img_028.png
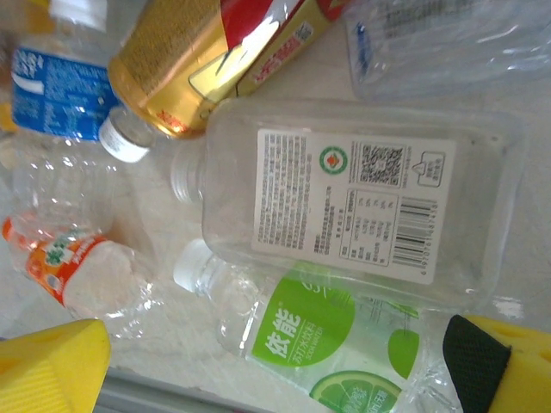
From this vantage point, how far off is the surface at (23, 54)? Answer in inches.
7.6
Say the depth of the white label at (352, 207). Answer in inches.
5.9
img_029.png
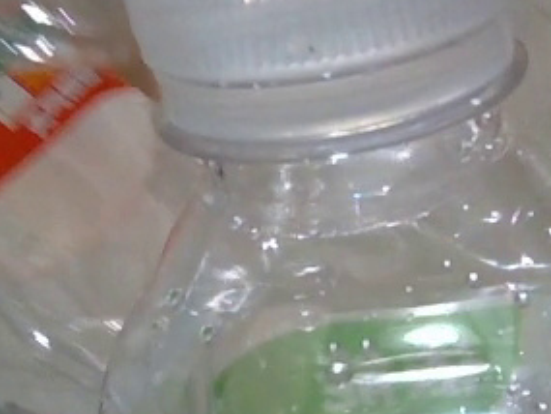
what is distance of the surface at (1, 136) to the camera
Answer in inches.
6.8
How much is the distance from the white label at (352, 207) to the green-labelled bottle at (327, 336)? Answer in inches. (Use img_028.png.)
2.5
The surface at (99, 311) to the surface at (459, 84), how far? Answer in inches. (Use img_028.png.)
9.7
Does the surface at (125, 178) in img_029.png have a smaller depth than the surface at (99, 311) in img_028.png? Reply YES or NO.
YES
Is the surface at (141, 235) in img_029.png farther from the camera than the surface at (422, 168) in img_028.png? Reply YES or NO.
YES
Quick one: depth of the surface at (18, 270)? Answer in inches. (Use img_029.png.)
6.7
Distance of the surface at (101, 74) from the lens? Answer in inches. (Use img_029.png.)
7.1
